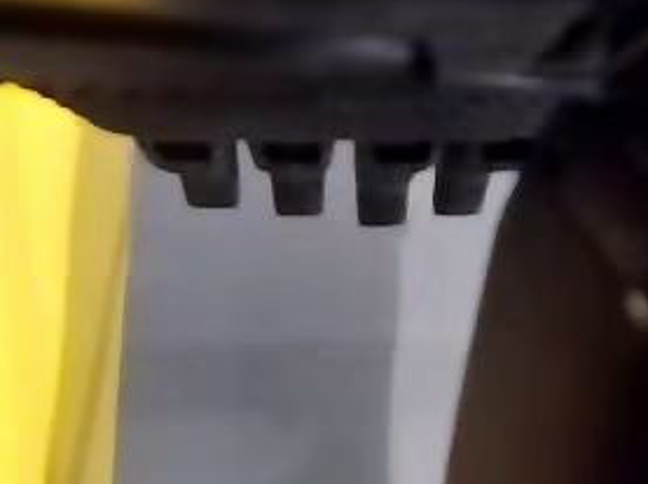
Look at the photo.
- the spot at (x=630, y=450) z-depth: 2 inches.
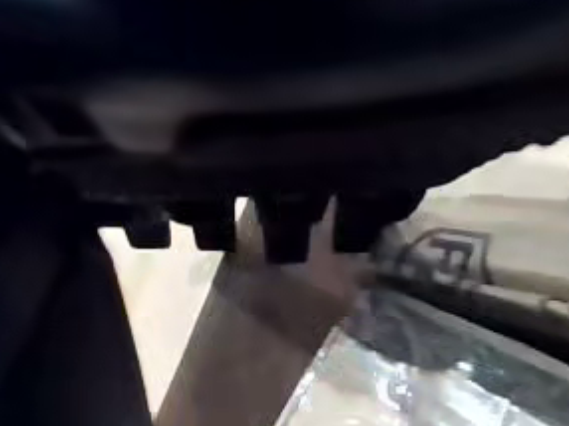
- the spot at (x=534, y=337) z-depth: 5 inches.
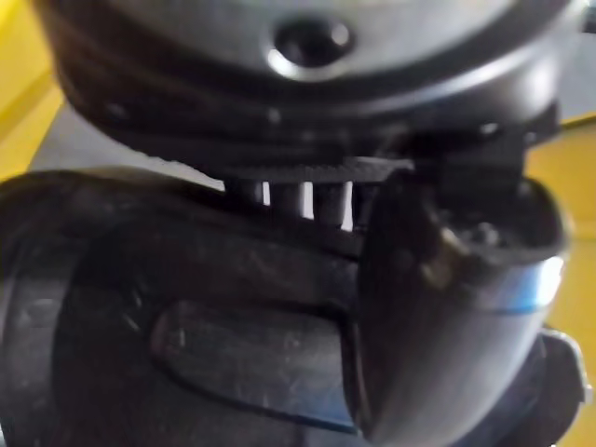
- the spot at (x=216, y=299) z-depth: 3 inches.
